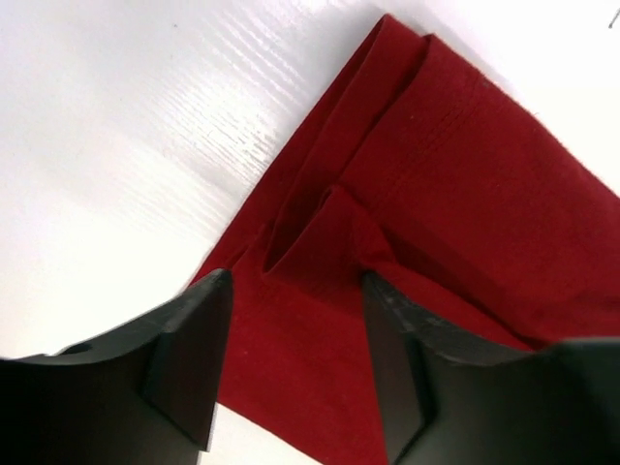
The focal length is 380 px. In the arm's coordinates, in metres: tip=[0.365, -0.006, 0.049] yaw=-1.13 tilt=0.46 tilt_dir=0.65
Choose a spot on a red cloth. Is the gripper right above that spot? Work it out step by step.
Red cloth: at (417, 176)
Going straight down, the gripper lands at: (302, 263)
Gap right in the image ≈ 0.046 m
Gap up in the image ≈ 0.035 m
Image right, in the arm's axes = (cos(yaw), sin(yaw)) = (cos(-1.13), sin(-1.13)) = (0.427, -0.904)
Image up, in the arm's axes = (-sin(yaw), cos(yaw)) = (0.904, 0.427)
Move = gap right × image right + gap up × image up = 0.046 × (0.427, -0.904) + 0.035 × (0.904, 0.427) = (0.051, -0.027) m
New position = tip + move = (0.365, -0.006) + (0.051, -0.027) = (0.416, -0.033) m
Distance to move = √(0.051² + (-0.027)²) = 0.058 m
Lined up (within 0.02 m)? 0.058 ≥ 0.02, so no
